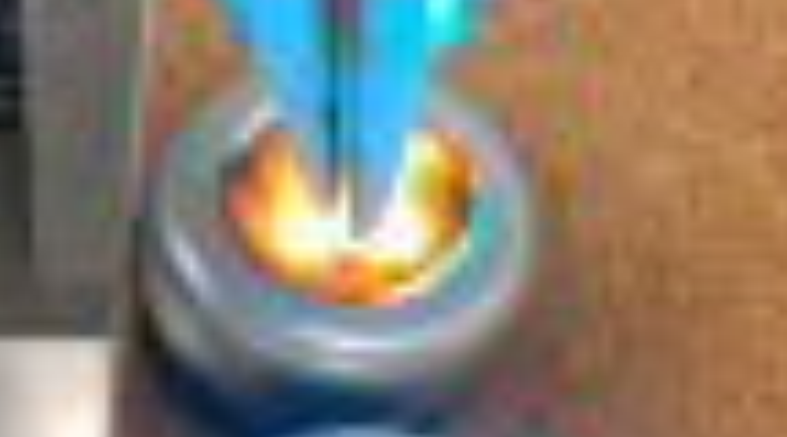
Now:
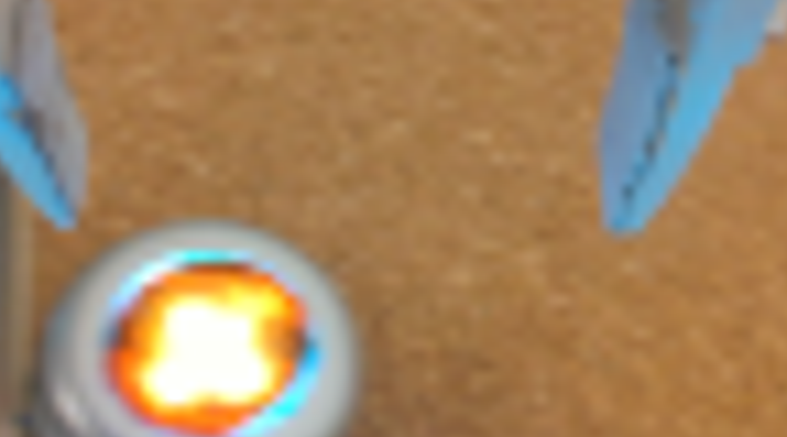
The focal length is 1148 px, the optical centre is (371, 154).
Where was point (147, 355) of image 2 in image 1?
[275, 197]
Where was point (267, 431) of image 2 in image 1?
[416, 299]
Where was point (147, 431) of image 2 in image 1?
[270, 285]
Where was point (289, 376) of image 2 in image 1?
[447, 239]
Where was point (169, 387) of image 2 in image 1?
[300, 238]
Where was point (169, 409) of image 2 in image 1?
[298, 263]
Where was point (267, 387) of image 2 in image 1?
[420, 249]
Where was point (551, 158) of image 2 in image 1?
[782, 41]
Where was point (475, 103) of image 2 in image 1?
out of view
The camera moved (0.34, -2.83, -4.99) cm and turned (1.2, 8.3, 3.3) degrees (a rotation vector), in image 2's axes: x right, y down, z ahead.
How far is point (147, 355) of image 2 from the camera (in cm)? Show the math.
Same point in image 1: (275, 197)
Lens distortion: small
Corrected for the turn = (275, 197) rotated by (-1.2, -8.3, -3.3) degrees = (108, 233)
Shift in y = 233 − 355 = -122 px
Pixels from centre = 233 − 154 = 79 px
Depth = (focal length × move down − pixels from centre × move ahead) ÷ shift = (1148 × (-2.83) − 79 × (-4.99)) ÷ (-122) = (-3248.84 − (-394.21)) ÷ (-122) = -2854.63 ÷ (-122) = 23.4 cm
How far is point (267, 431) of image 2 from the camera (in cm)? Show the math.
Same point in image 1: (416, 299)
Lens distortion: small
Corrected for the turn = (416, 299) rotated by (-1.2, -8.3, -3.3) degrees = (258, 326)
Shift in y = 326 − 431 = -105 px
Pixels from centre = 326 − 154 = 172 px
Depth = (focal length × move down − pixels from centre × move ahead) ÷ shift = (1148 × (-2.83) − 172 × (-4.99)) ÷ (-105) = (-3248.84 − (-858.28)) ÷ (-105) = -2390.56 ÷ (-105) = 22.8 cm
